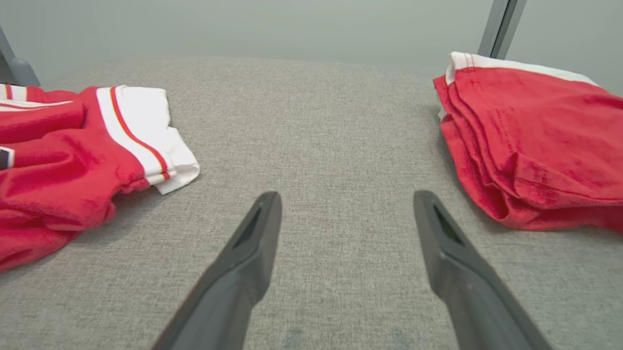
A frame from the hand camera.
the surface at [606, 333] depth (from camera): 14 cm
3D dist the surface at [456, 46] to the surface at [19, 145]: 69 cm
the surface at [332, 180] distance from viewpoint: 22 cm
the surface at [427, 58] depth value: 68 cm
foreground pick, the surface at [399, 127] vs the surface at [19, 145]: the surface at [19, 145]
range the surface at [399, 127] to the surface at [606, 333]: 19 cm
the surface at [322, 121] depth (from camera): 28 cm
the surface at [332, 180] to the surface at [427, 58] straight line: 57 cm
